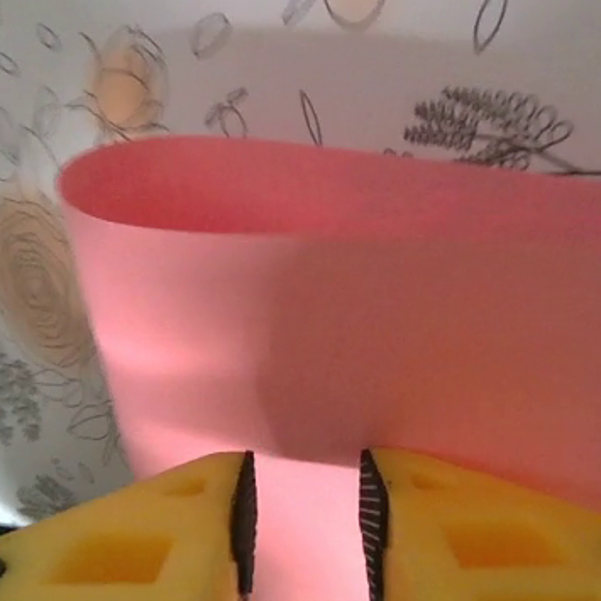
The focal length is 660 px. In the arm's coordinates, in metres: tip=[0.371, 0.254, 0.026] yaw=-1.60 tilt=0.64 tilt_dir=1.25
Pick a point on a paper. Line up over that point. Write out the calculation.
Paper: pixel (432, 314)
Where the gripper would land: (335, 456)
Error right in the image ≈ 0.015 m
Error up in the image ≈ 0.025 m
Image right, in the arm's axes = (cos(yaw), sin(yaw)) = (cos(-1.60), sin(-1.60)) = (-0.029, -1.000)
Image up, in the arm's axes = (-sin(yaw), cos(yaw)) = (1.000, -0.029)
Move = error right × image right + error up × image up = 0.015 × (-0.029, -1.000) + 0.025 × (1.000, -0.029) = (0.025, -0.016) m
New position = tip + move = (0.371, 0.254) + (0.025, -0.016) = (0.396, 0.238) m
Distance to move = √(0.025² + (-0.016)²) = 0.030 m
Already lined up (within 0.02 m)? 0.030 ≥ 0.02, so no
